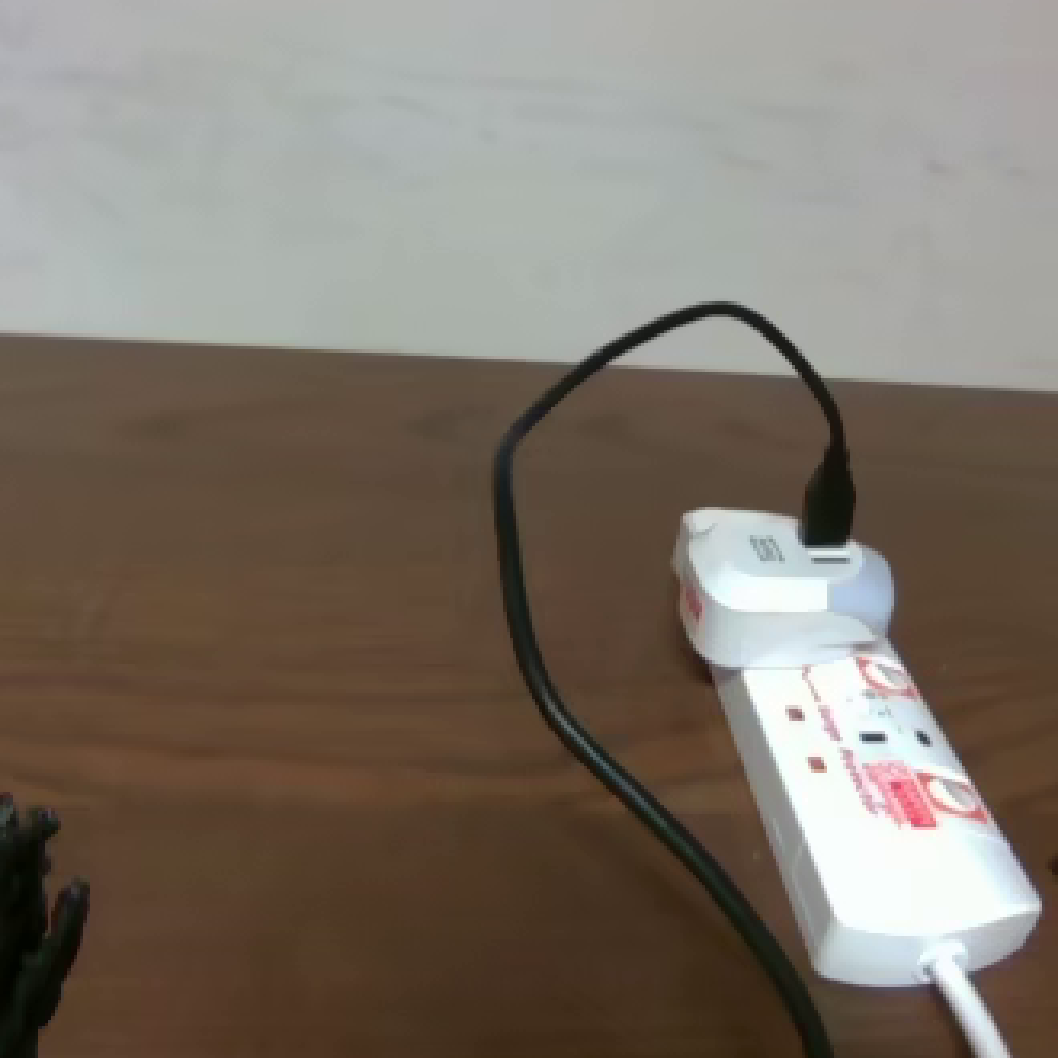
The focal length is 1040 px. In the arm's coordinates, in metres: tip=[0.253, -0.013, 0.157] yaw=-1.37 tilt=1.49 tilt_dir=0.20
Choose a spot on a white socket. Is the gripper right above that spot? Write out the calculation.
White socket: pixel (873, 787)
Where the gripper would land: below the picture
Error right in the picture ≈ 0.106 m
Error up in the picture ≈ 0.162 m
Picture right, in the arm's axes = (cos(yaw), sin(yaw)) = (cos(-1.37), sin(-1.37)) = (0.199, -0.980)
Picture up, in the arm's axes = (-sin(yaw), cos(yaw)) = (0.980, 0.199)
Move = error right · picture right + error up · picture up = 0.106 · (0.199, -0.980) + 0.162 · (0.980, 0.199) = (0.180, -0.072) m
Target = tip + move = (0.253, -0.013) + (0.180, -0.072) = (0.433, -0.085) m
Distance to move = √(0.180² + (-0.072)²) = 0.194 m
Lined up (within 0.02 m)? 0.194 ≥ 0.02, so no
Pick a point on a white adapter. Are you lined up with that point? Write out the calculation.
White adapter: pixel (761, 575)
Where the gripper would land: below the picture
Error right in the picture ≈ 0.079 m
Error up in the picture ≈ 0.226 m
Picture right, in the arm's axes = (cos(yaw), sin(yaw)) = (cos(-1.37), sin(-1.37)) = (0.199, -0.980)
Picture up, in the arm's axes = (-sin(yaw), cos(yaw)) = (0.980, 0.199)
Move = error right · picture right + error up · picture up = 0.079 · (0.199, -0.980) + 0.226 · (0.980, 0.199) = (0.237, -0.032) m
Target = tip + move = (0.253, -0.013) + (0.237, -0.032) = (0.490, -0.045) m
Distance to move = √(0.237² + (-0.032)²) = 0.239 m
Lined up (within 0.02 m)? 0.239 ≥ 0.02, so no
